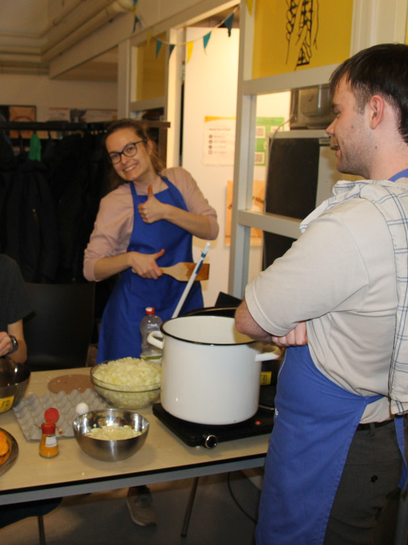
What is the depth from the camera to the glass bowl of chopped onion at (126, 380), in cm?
175.5
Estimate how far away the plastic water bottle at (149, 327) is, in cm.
221.9
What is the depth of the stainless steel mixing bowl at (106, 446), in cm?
150.5
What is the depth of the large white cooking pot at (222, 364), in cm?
150.9
